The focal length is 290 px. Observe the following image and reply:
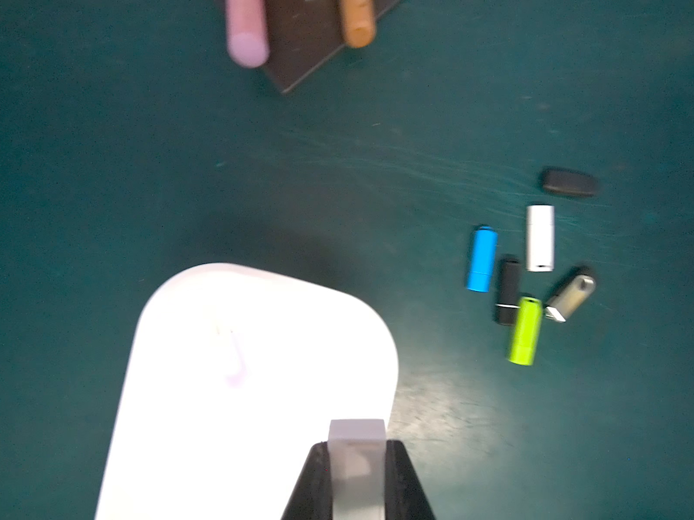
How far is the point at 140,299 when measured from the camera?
0.805ft

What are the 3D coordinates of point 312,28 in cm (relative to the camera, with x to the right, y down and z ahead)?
(-2.8, -17.7, 24.8)

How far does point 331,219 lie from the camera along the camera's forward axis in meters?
0.253

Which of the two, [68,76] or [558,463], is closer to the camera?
[68,76]

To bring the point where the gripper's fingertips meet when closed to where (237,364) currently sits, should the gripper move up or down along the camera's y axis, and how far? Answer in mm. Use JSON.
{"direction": "down", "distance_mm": 28}

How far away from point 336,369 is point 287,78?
9.15 inches

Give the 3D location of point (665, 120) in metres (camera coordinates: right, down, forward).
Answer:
(0.309, -0.127, 0.269)

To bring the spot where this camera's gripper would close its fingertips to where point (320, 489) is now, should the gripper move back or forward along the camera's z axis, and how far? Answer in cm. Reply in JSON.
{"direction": "back", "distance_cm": 2.4}

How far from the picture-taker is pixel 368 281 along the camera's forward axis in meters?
0.256

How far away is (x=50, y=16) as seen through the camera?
0.240 meters

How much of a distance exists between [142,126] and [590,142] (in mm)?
392

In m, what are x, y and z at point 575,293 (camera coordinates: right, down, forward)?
(0.217, 0.030, 0.261)

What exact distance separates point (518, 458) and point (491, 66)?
345 mm

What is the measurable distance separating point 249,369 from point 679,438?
1.439 feet

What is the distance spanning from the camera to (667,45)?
26.8 centimetres

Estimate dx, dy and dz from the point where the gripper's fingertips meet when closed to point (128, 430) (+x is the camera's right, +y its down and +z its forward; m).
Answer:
(-0.144, 0.046, 0.096)

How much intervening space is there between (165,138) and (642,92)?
43.1 centimetres

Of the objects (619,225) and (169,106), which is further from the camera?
(619,225)

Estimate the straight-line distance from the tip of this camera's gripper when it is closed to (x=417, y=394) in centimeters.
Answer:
18.8

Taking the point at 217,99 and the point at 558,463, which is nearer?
the point at 217,99

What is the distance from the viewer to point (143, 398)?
19.2 centimetres

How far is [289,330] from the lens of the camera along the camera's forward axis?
0.251 metres

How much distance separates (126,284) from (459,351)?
11.33 inches

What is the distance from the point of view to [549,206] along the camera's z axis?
0.852ft

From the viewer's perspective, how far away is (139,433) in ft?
0.631
